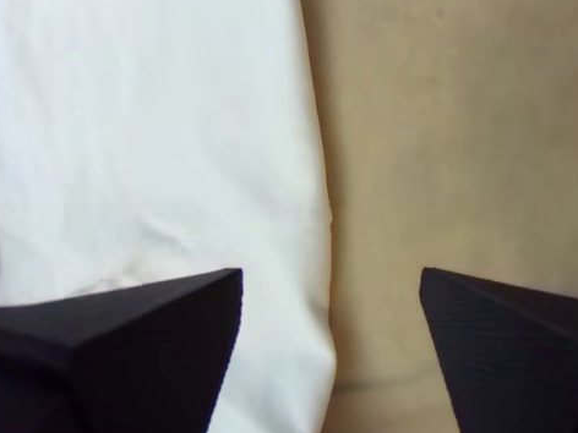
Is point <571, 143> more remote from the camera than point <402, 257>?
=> no
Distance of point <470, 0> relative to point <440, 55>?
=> 0.030 metres
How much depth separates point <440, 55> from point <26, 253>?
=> 0.186 metres
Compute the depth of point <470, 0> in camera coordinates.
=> 0.153 metres
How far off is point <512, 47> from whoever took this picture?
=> 0.150 metres
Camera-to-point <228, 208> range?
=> 0.230 metres
